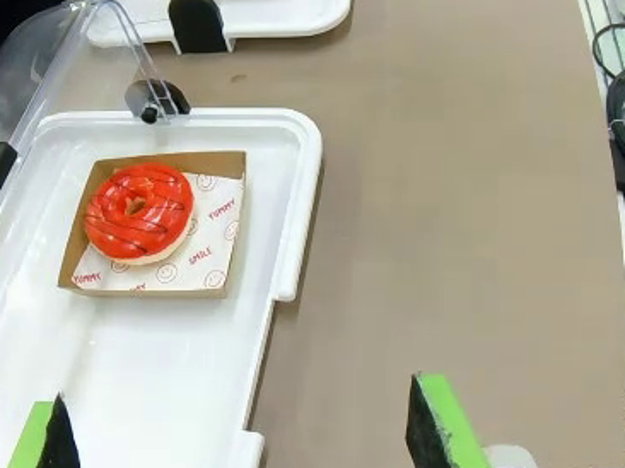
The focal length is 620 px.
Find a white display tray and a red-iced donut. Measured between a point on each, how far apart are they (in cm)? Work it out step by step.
White display tray: pixel (154, 374), depth: about 44.9 cm
Red-iced donut: pixel (140, 210), depth: about 50.1 cm
Offset in the image plane: about 12.3 cm
Depth offset = 50.1 - 44.9 = 5.2 cm
Total distance = sqrt(offset in the image plane^2 + depth offset^2) = sqrt(12.3^2 + 5.2^2) = 13.4 cm
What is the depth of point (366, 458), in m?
0.385
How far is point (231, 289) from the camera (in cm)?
47.1
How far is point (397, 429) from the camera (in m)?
0.390
